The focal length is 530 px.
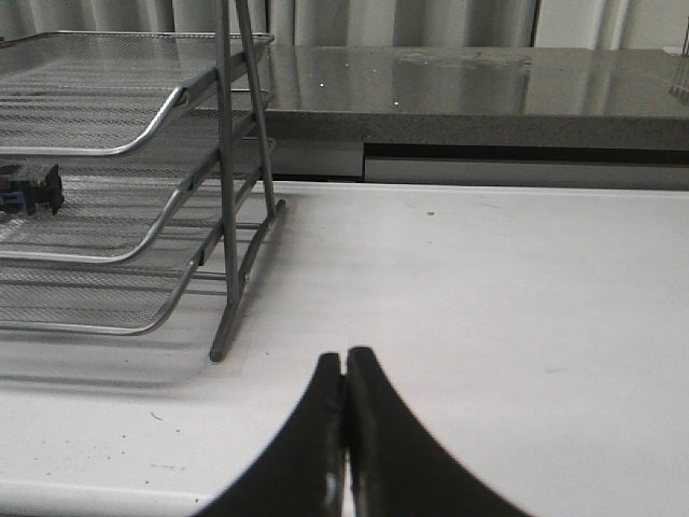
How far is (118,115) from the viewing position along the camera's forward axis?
37.9 centimetres

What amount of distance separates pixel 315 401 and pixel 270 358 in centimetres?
31.1

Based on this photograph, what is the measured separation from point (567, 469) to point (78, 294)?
0.387 metres

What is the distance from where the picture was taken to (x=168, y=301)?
35.6cm

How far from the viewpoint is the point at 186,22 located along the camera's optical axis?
1.298 m

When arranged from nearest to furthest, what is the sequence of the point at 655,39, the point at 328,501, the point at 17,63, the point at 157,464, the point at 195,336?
the point at 328,501 → the point at 157,464 → the point at 195,336 → the point at 17,63 → the point at 655,39

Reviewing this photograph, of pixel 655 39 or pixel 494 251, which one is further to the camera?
pixel 655 39

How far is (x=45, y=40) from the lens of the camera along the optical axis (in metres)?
0.562

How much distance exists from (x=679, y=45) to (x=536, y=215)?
88.3 cm

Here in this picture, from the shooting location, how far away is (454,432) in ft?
1.084

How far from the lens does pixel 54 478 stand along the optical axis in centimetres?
30.1

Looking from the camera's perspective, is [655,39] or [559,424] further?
[655,39]

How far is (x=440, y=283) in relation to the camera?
0.482 metres

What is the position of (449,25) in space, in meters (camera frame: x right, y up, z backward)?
(0.256, 0.522, -1.263)

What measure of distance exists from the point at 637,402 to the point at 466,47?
105.9cm

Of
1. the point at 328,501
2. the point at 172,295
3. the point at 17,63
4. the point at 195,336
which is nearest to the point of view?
the point at 328,501

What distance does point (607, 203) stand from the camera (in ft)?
2.102

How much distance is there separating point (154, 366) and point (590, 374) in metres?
0.309

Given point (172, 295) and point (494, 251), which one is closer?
point (172, 295)

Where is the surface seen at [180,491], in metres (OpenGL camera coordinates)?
(-0.089, -0.135, -0.295)

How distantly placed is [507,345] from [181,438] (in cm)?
24.1

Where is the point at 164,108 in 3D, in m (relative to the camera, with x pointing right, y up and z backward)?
(-0.106, 0.083, -0.320)

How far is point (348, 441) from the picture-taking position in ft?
0.292
